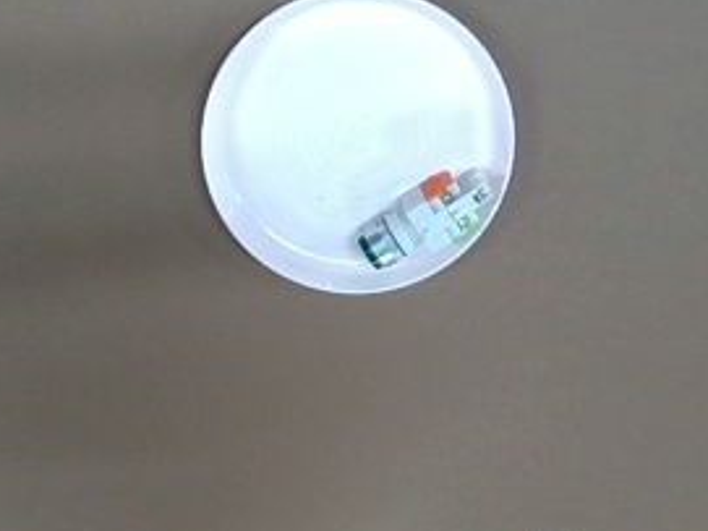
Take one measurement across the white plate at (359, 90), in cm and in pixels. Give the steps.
True size ≈ 18.5 cm
Edge pixels: (202, 139), (513, 139)
Size in pixels = 513 − 202 = 311 px
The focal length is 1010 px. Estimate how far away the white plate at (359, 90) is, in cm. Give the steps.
Depth = focal length × true size / size in pixels = 1010 × 18.5 / 311 = 60.1 cm
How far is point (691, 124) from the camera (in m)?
0.611
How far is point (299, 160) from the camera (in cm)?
61.4
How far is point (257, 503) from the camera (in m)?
0.681
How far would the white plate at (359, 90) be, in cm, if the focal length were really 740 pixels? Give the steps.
Depth = focal length × true size / size in pixels = 740 × 18.5 / 311 = 44.0 cm
